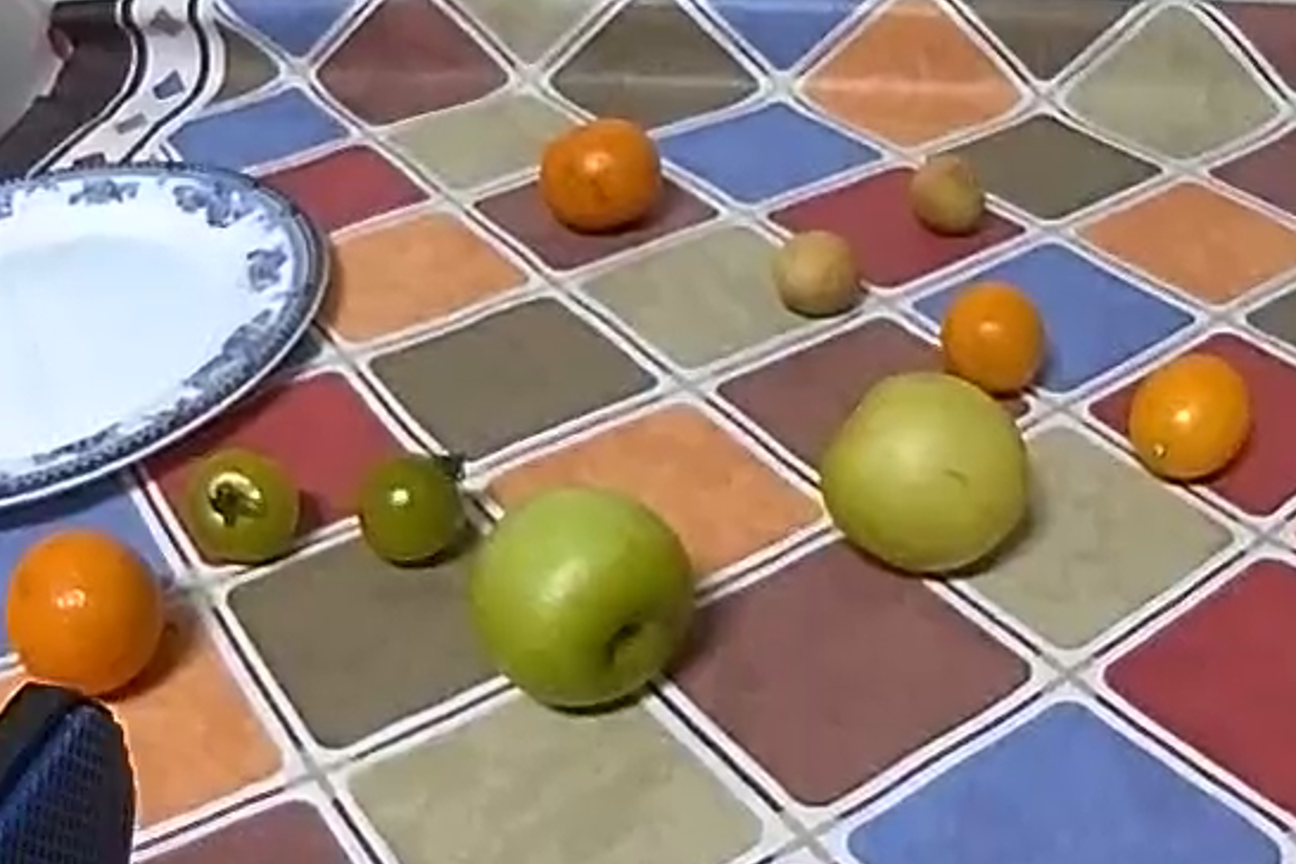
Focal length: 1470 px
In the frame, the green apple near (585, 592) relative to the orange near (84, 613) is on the right.
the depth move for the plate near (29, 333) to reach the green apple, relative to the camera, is closer
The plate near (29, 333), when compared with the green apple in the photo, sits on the left.
